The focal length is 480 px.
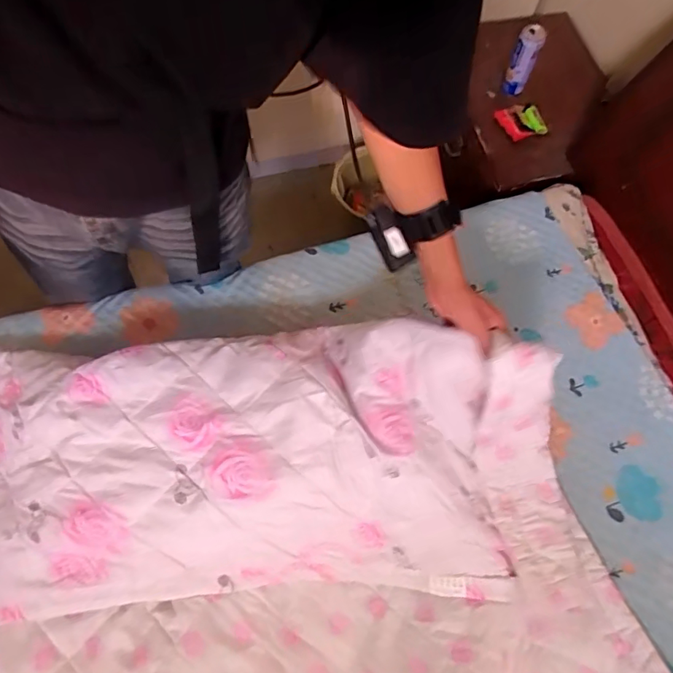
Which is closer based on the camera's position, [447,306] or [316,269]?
[447,306]

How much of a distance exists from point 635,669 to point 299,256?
0.761 m

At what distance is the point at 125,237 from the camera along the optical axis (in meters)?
0.576

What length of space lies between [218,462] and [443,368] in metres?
0.308

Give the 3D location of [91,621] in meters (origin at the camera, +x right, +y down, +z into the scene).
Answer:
(-0.317, 0.369, 0.625)

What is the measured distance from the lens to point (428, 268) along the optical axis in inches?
22.23

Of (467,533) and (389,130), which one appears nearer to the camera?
(389,130)

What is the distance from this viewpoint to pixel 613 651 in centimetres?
63.0

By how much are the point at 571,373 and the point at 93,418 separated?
0.719m

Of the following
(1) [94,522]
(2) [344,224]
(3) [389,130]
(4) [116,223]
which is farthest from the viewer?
(2) [344,224]

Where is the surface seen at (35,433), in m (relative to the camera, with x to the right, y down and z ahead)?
(-0.397, 0.128, 0.638)

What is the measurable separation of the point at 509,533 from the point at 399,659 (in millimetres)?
215

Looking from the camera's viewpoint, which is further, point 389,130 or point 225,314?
point 225,314

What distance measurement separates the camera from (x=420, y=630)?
0.626 m

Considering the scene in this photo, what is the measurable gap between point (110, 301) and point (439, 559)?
2.113ft

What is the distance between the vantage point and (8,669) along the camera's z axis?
1.953ft

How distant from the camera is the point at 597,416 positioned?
29.77 inches

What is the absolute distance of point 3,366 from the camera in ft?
2.355

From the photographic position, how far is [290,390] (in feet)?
2.100

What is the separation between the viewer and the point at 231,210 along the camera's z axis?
0.636 m

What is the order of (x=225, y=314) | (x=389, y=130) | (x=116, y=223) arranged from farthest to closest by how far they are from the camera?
(x=225, y=314) > (x=116, y=223) > (x=389, y=130)

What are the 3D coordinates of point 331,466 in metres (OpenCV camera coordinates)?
(-0.007, 0.166, 0.615)

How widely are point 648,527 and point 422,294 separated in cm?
47.5
